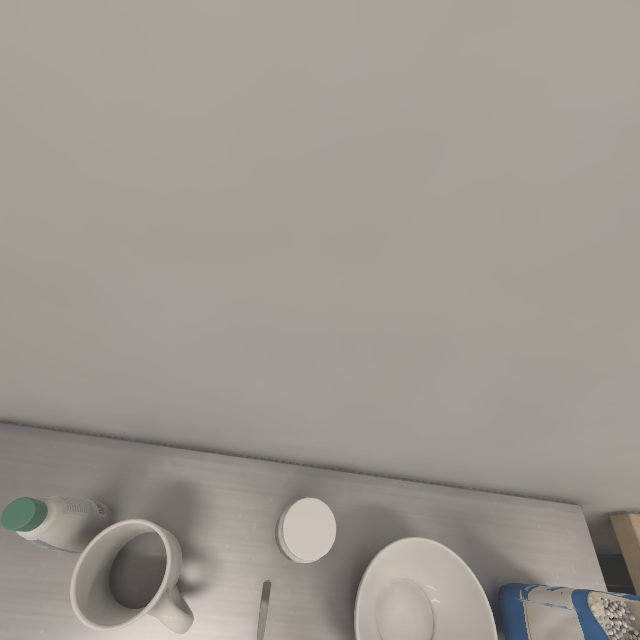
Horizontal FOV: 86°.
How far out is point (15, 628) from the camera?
336mm

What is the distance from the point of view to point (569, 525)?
0.495 m

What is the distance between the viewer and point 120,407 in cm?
34.9

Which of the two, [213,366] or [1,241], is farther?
[213,366]

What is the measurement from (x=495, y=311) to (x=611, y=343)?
7.3 centimetres

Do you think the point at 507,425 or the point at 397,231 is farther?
the point at 507,425

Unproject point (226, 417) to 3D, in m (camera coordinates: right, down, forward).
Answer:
(-0.094, 0.098, 0.344)

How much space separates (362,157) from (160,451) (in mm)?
458

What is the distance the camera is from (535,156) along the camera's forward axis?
109 mm

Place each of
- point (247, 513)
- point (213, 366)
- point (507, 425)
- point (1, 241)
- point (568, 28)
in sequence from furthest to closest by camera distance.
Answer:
1. point (247, 513)
2. point (507, 425)
3. point (213, 366)
4. point (1, 241)
5. point (568, 28)

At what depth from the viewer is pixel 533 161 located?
111mm

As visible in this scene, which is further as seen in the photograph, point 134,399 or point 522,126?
point 134,399

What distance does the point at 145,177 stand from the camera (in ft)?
0.422

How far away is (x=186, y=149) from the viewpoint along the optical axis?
118 millimetres

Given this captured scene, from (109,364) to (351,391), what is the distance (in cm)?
18.9

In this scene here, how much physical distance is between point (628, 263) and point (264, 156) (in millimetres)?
151

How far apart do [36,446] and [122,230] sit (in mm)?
426

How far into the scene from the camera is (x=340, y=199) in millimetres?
129

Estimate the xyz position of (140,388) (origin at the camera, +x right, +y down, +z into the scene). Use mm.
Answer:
(-157, 60, 302)

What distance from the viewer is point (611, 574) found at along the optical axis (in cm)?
57.6

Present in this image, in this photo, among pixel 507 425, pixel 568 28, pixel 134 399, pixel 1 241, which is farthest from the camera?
pixel 134 399

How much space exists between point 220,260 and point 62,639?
0.436 metres

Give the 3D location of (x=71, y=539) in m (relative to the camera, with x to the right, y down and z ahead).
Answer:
(-0.231, 0.204, 0.320)
